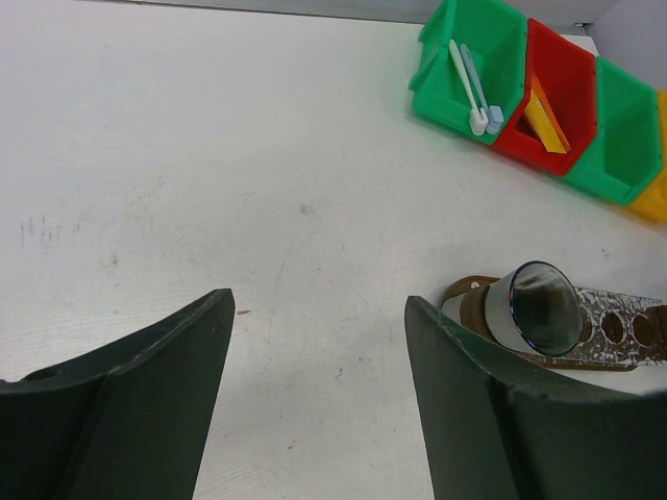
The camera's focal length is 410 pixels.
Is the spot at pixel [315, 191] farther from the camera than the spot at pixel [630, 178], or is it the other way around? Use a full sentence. Of the spot at pixel [315, 191] and the spot at pixel [630, 178], the more distant from the viewpoint is the spot at pixel [630, 178].
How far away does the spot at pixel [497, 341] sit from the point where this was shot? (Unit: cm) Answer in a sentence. The camera's distance to the spot at pixel [497, 341] comes out to 36.4 cm.
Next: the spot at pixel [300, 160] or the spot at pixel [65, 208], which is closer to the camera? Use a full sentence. Of the spot at pixel [300, 160] and the spot at pixel [65, 208], the camera is closer to the spot at pixel [65, 208].
